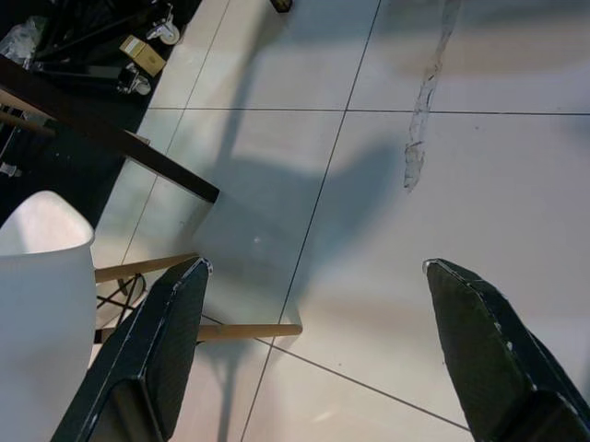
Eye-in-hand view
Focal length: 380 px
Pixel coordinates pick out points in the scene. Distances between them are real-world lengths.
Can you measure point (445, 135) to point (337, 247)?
I'd say 12.0 inches.

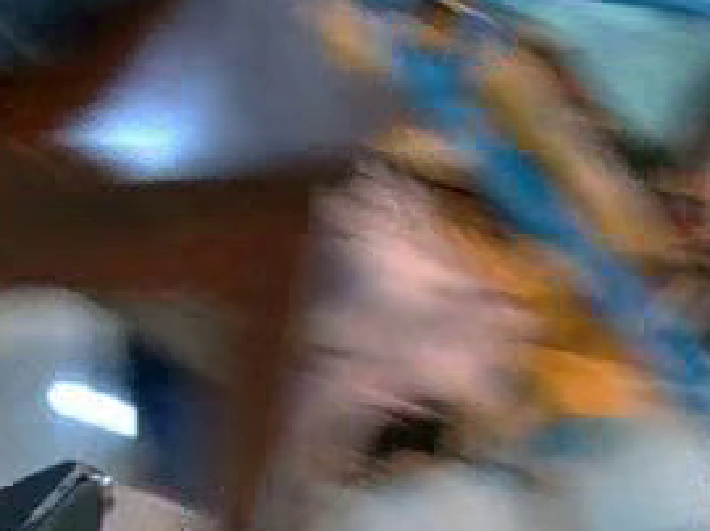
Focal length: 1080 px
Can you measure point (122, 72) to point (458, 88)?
I'd say 12.0 inches.

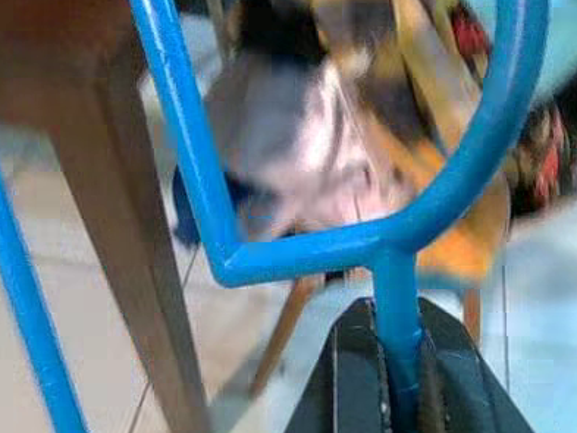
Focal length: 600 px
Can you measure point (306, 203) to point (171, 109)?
I'd say 18.1 inches.

